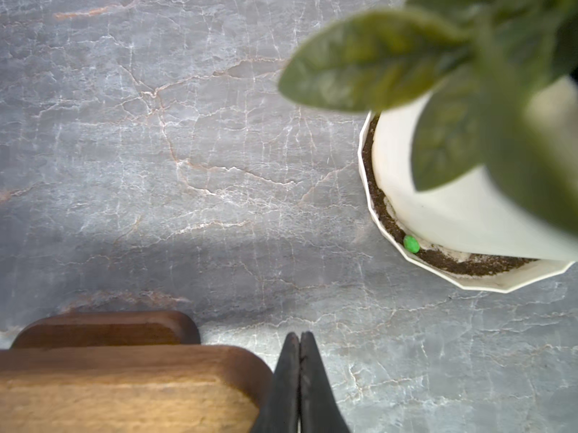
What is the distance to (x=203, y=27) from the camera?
0.221 metres

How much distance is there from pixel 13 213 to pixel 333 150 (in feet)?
0.894

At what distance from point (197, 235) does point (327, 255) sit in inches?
4.06

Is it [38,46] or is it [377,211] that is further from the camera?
[38,46]

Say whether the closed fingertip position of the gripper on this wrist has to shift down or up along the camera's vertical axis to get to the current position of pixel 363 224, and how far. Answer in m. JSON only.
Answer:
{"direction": "up", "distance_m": 0.043}

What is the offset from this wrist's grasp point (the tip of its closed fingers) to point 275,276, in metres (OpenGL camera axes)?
(-0.014, 0.006, -0.090)

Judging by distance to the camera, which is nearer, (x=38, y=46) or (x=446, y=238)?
(x=446, y=238)

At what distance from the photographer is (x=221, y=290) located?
188 mm

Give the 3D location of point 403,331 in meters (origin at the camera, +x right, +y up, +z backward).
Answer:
(0.082, -0.077, -0.173)

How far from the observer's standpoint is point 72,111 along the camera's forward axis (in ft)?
0.725

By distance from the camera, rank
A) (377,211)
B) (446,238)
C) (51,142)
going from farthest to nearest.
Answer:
(51,142) → (377,211) → (446,238)

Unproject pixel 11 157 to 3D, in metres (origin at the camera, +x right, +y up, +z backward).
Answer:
(-0.243, 0.048, -0.220)

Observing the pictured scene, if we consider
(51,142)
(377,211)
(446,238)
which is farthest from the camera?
(51,142)

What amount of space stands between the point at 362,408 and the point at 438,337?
2.76 inches

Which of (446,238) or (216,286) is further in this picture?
(216,286)

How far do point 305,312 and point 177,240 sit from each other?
0.370ft

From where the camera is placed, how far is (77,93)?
22.3cm

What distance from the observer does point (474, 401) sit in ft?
0.536

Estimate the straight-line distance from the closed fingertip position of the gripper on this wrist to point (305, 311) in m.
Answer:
0.086

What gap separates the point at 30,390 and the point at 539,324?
0.937ft

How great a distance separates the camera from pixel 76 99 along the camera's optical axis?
0.729 feet

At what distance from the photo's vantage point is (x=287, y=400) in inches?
2.63

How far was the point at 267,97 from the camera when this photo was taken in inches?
8.13

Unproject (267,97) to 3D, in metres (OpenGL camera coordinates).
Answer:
(-0.018, 0.095, -0.206)

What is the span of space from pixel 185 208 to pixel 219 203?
0.028m

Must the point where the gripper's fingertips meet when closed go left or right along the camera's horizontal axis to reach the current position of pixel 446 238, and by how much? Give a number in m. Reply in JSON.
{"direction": "right", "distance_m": 0.094}

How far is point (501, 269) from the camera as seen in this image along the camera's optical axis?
16.8cm
